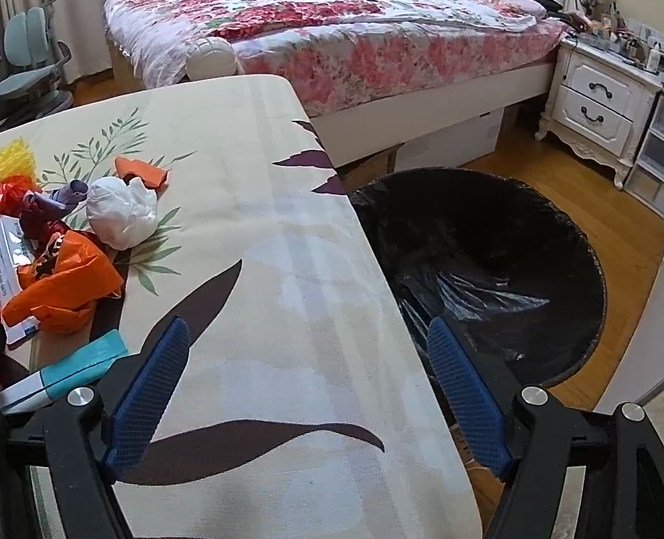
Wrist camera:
Question: Tell which is farther away: the spot at [592, 238] or the table at [260, 208].
Answer: the spot at [592, 238]

Question: Farther one, the black liner at [486, 257] or the bed at [339, 25]?
Answer: the bed

Question: Of the spot at [490, 287] and the spot at [133, 2], which is a longer way from the camera?
Answer: the spot at [133, 2]

Question: Need depth of the spot at [533, 298] from the camera. I need it in metres.
Answer: 0.38 m

